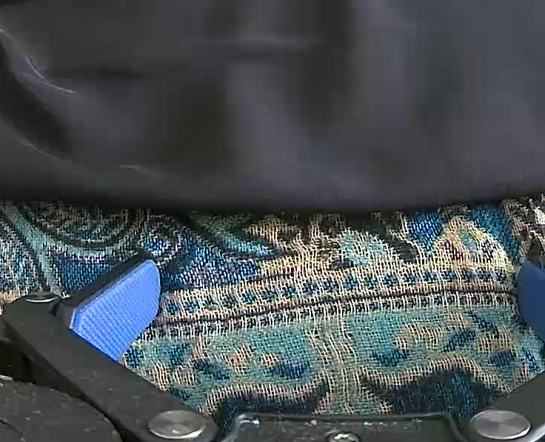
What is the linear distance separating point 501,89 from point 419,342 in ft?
0.312

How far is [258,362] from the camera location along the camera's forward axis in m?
0.148

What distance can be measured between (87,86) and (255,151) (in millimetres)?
72

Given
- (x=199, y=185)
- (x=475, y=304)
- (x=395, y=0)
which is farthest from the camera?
(x=395, y=0)

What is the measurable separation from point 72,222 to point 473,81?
5.80 inches

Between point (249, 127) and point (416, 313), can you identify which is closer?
point (416, 313)

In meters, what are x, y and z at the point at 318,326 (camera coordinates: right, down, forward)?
(0.012, 0.029, 0.151)

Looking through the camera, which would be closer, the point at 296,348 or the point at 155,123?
the point at 296,348

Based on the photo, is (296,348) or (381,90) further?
(381,90)

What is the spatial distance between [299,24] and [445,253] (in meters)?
0.103

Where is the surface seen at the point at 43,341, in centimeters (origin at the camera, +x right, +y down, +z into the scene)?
(-3.9, 2.1, 8.6)

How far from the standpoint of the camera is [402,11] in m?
0.198

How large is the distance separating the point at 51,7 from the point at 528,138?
203mm

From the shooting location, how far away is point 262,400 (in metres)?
0.142

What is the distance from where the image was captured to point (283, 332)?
0.497 ft

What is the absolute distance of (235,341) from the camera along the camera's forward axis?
152 mm

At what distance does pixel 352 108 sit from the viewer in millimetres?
180

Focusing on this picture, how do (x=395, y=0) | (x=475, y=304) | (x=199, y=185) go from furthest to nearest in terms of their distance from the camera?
(x=395, y=0), (x=199, y=185), (x=475, y=304)

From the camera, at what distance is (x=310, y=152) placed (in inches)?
6.85

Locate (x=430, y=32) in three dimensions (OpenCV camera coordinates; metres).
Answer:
(0.059, -0.070, 0.192)

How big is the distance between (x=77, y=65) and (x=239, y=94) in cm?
6.9

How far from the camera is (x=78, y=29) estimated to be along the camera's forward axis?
0.211 metres

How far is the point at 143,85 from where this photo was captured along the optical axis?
0.631 ft
